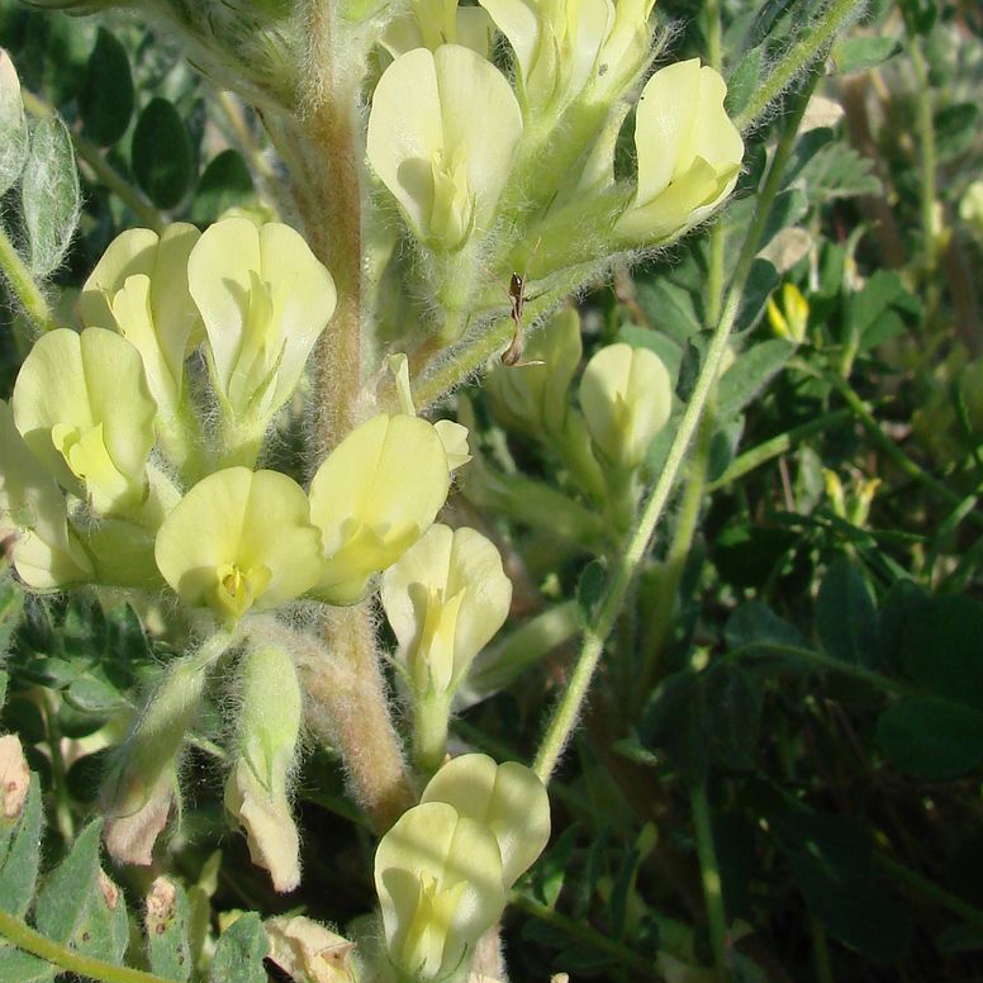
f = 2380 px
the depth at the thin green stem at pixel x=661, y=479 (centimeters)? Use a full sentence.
The distance between the lens and the thin green stem at pixel x=661, y=479 is 29.0cm.
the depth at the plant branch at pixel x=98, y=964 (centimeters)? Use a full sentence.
The distance between the lens and the plant branch at pixel x=98, y=964 is 24.4cm.
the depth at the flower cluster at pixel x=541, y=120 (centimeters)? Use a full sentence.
The distance between the lens and the flower cluster at pixel x=541, y=120 is 26.1cm.
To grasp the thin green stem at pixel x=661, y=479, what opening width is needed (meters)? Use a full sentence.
The thin green stem at pixel x=661, y=479 is roughly 0.002m across.
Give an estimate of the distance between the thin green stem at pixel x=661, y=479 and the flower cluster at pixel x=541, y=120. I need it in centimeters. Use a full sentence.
The thin green stem at pixel x=661, y=479 and the flower cluster at pixel x=541, y=120 are 5.2cm apart.
